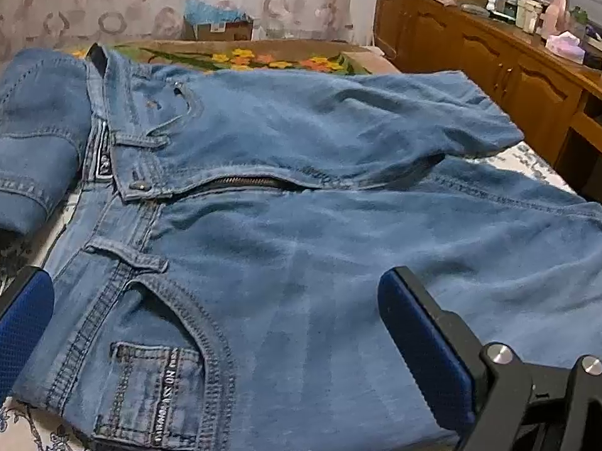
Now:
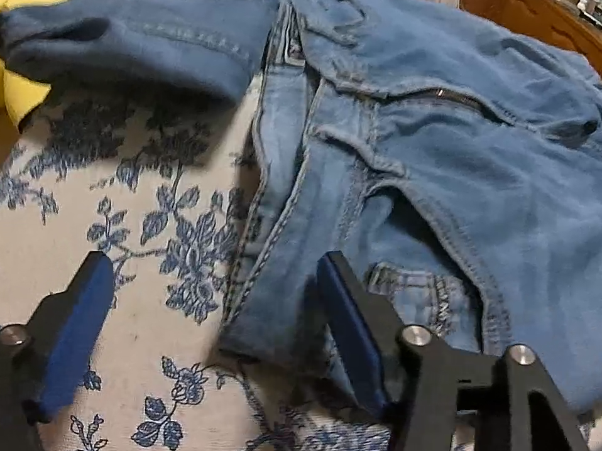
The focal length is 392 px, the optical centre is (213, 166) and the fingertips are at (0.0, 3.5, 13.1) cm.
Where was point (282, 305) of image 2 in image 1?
[41, 377]
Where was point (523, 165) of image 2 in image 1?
[307, 232]
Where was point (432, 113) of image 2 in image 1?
[209, 204]
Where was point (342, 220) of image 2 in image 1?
[91, 313]
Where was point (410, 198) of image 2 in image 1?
[154, 290]
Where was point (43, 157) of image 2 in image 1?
out of view
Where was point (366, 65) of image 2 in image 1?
[167, 166]
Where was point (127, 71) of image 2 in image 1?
out of view
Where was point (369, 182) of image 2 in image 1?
[128, 279]
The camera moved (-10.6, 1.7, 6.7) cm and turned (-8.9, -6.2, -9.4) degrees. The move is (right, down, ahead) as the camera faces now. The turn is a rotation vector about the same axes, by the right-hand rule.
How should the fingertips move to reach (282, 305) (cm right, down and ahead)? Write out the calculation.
In image 1: (41, 377)
Lens distortion: too large to triangulate
Depth by eye ≈ 12.3 cm
Right of the camera ≈ 2.3 cm
Down from the camera ≈ 4.6 cm
Offset = (right, down, depth) - fingertips = (2.3, 4.6, 12.3) - (0.0, 3.5, 13.1) = (2.3, 1.1, -0.8) cm
Between the fingers? maybe
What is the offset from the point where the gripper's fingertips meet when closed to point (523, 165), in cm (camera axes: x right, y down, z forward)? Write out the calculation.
In image 1: (307, 232)
Lens distortion: too large to triangulate
Depth by eye ≈ 18.6 cm
Right of the camera ≈ 19.2 cm
Down from the camera ≈ -0.1 cm
Offset = (right, down, depth) - fingertips = (19.2, -0.1, 18.6) - (0.0, 3.5, 13.1) = (19.2, -3.6, 5.5) cm
Between the fingers? no
